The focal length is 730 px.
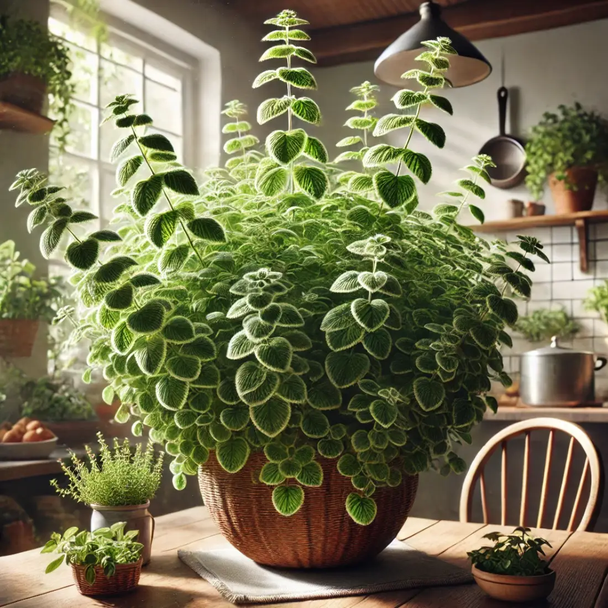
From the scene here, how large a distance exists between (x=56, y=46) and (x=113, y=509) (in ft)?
5.32

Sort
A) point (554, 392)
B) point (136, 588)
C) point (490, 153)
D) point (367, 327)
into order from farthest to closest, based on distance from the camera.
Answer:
point (490, 153) → point (554, 392) → point (136, 588) → point (367, 327)

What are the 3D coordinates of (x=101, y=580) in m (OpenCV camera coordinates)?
(-0.26, 0.35, 0.92)

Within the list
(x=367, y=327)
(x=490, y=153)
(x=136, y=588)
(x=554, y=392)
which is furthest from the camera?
(x=490, y=153)

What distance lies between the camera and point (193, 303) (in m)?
0.93

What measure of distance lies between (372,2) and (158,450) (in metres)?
2.27

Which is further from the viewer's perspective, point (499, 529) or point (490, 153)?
point (490, 153)

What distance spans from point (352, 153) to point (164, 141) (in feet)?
1.07

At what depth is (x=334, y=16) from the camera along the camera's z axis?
11.8ft

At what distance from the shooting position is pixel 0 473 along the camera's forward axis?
5.93ft

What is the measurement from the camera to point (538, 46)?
3.45m

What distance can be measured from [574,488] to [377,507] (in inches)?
102

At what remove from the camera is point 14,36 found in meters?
2.04

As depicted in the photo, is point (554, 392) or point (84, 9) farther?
point (554, 392)

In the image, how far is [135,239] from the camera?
3.62 ft

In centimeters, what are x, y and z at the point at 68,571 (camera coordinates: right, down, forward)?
(-35, 40, 108)

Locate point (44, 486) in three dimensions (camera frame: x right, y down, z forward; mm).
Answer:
(-724, 509, 2023)

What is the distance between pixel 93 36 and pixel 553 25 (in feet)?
7.05

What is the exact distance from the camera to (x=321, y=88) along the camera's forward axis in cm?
386

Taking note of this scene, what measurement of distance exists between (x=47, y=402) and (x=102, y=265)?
137 centimetres

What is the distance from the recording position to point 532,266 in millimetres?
970

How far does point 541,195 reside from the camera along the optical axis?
3418mm

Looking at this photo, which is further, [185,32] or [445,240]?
[185,32]
